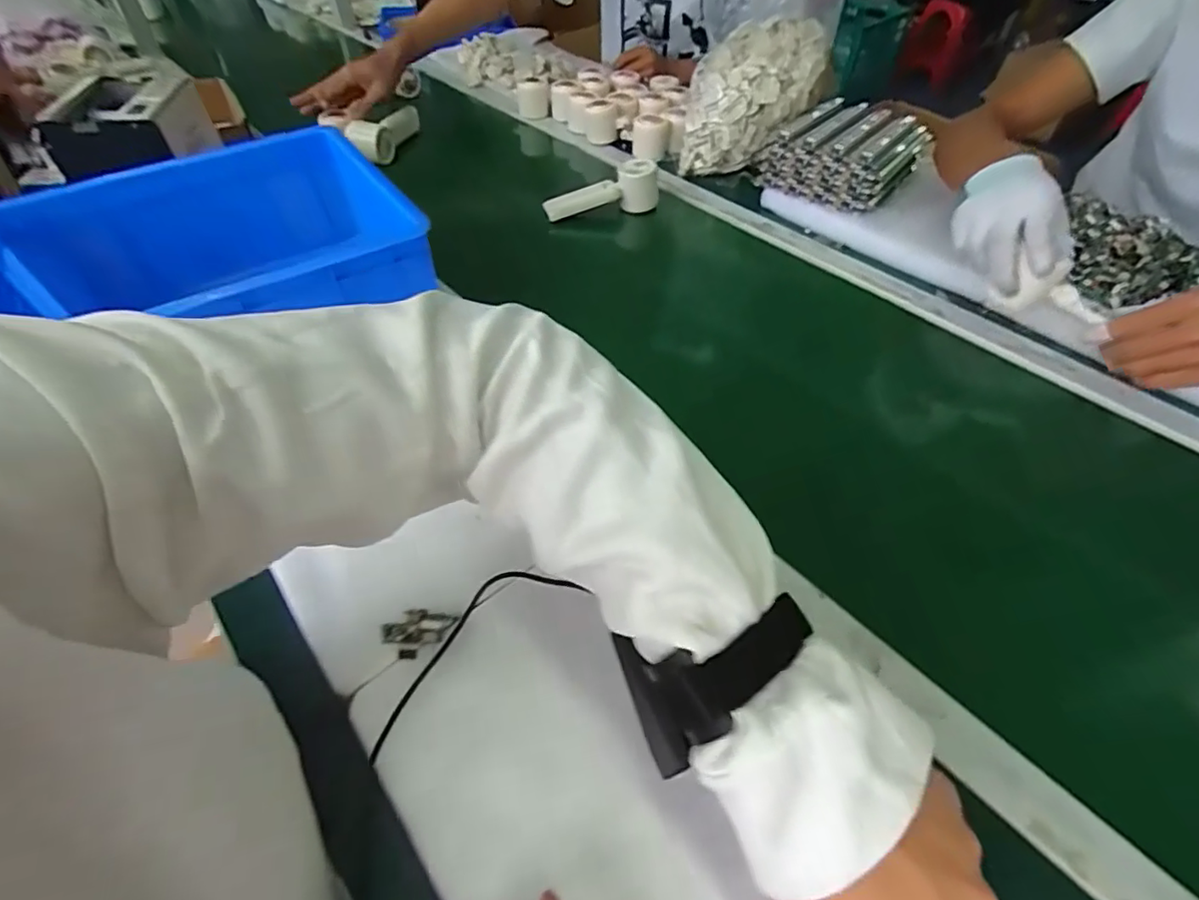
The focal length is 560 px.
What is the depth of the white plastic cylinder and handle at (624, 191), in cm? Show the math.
Opposite edges: (542, 203), (658, 192)
Physical size: about 16.5 cm
Size in pixels = sqrt((658 - 542)^2 + (203 - 192)^2) = 117 px
Depth = focal length * physical size / size in pixels = 560 * 16.5 / 117 = 79.0 cm
